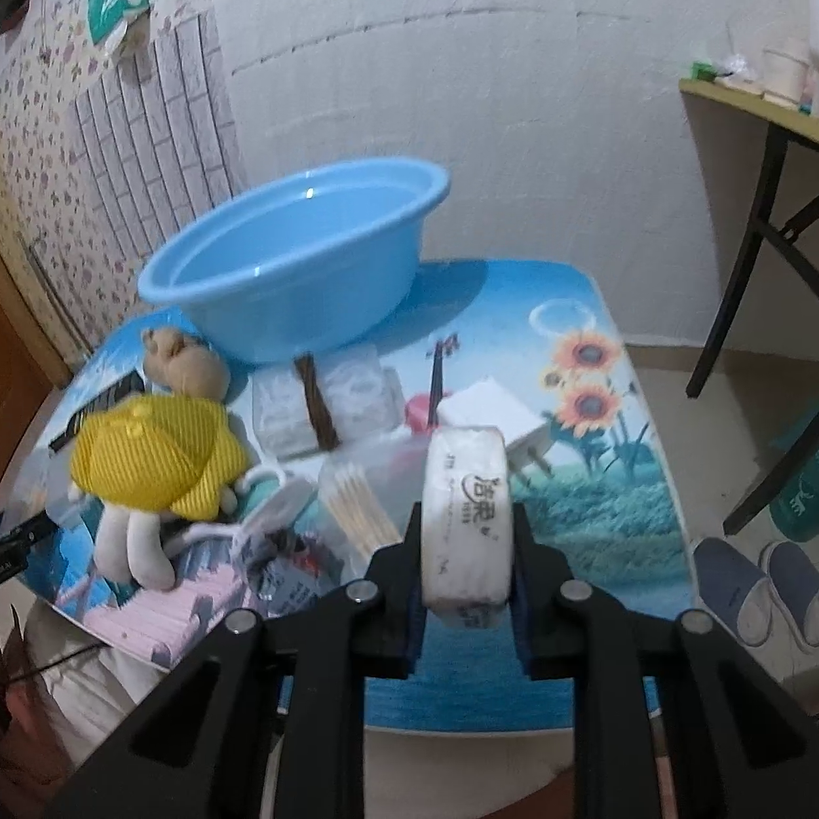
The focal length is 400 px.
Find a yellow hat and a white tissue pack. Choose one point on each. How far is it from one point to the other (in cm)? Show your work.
Yellow hat: pixel (152, 466), depth ≈ 15.5 cm
White tissue pack: pixel (467, 517), depth ≈ 9.7 cm
Offset across the image ≈ 15.9 cm
Depth offset = 15.5 - 9.7 = 5.8 cm
Total distance = √(offset across the image² + depth offset²) = √(15.9² + 5.8²) = 16.9 cm
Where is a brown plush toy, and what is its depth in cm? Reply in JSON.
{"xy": [182, 360], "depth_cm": 22.3}
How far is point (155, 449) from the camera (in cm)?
16.0
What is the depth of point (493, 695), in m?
0.130
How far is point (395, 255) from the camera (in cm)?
24.9
